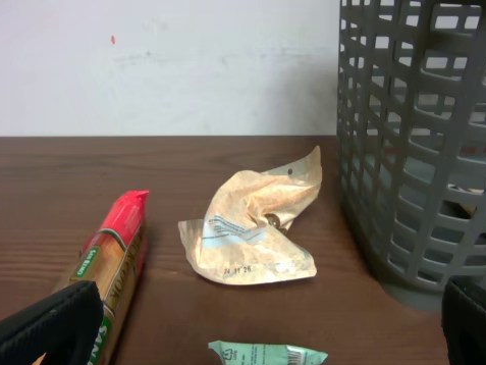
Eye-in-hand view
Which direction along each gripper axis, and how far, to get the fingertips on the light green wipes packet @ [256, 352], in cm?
0.1 to the right, 13.0 down, 8.1 forward
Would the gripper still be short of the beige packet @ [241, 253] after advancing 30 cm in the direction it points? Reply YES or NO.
NO
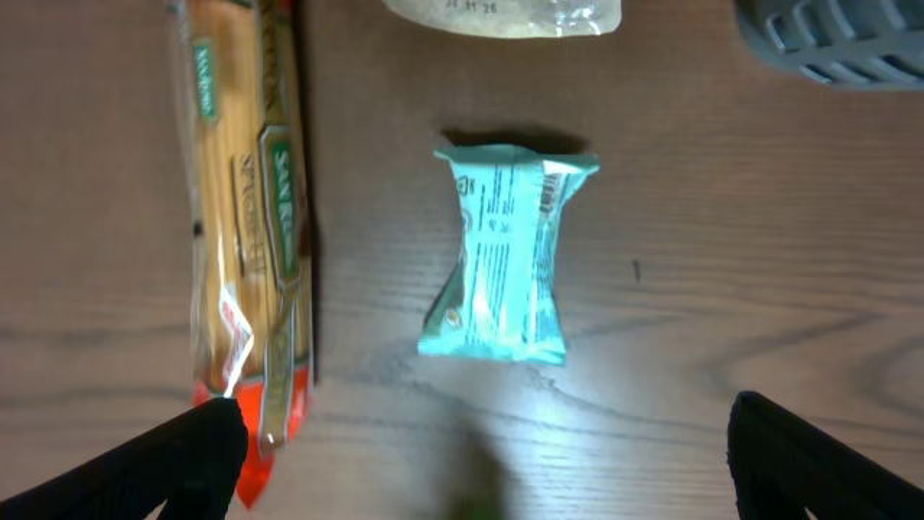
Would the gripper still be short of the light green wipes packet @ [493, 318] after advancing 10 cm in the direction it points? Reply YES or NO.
YES
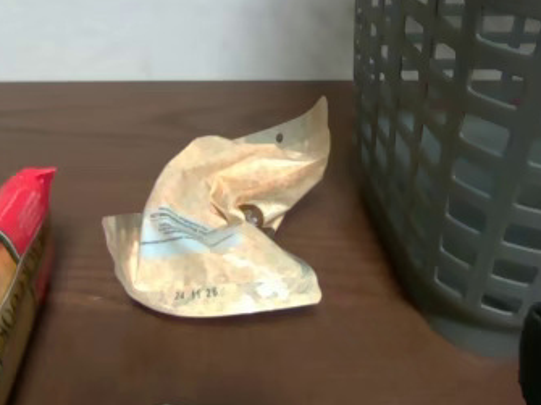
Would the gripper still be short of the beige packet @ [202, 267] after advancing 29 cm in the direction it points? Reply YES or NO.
NO
